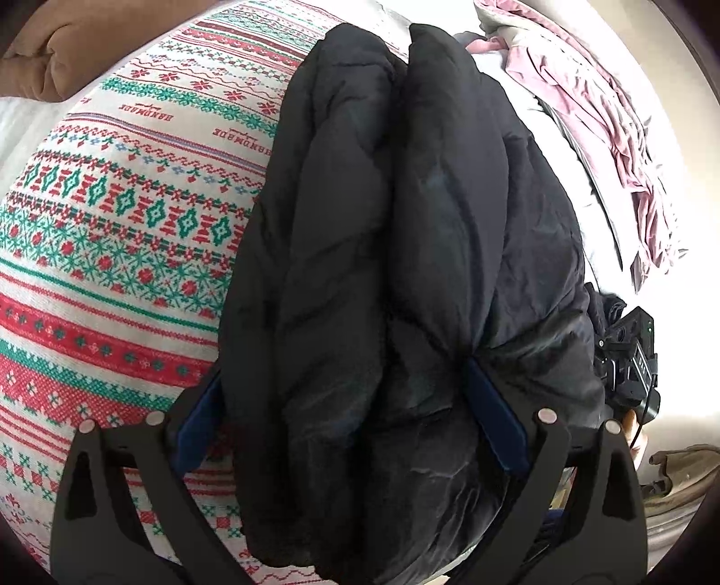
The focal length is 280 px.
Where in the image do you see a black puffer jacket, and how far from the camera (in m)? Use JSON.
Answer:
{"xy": [387, 279], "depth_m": 0.094}

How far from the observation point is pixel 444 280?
0.299 ft

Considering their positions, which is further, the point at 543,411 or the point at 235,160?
the point at 235,160

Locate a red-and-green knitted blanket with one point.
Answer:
[113, 216]

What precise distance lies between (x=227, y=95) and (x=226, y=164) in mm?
73

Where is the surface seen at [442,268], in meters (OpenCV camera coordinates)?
(0.031, -0.005, 0.091)

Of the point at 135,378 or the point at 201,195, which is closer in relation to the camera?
the point at 135,378

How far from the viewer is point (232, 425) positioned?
8.4cm

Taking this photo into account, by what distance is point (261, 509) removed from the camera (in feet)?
0.249

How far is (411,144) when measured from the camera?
92 millimetres

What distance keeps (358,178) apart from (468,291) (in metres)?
0.057

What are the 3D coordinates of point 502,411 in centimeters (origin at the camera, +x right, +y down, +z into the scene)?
(4.9, 4.1, 7.3)

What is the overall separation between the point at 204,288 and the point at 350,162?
0.265 feet

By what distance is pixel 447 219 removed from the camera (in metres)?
0.091

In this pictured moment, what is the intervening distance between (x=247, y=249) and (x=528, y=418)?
11.7 cm

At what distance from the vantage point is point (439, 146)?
89 millimetres

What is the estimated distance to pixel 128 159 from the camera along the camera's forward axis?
0.324 ft

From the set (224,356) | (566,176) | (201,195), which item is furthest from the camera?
(566,176)

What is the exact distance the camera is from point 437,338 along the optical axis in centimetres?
9.4
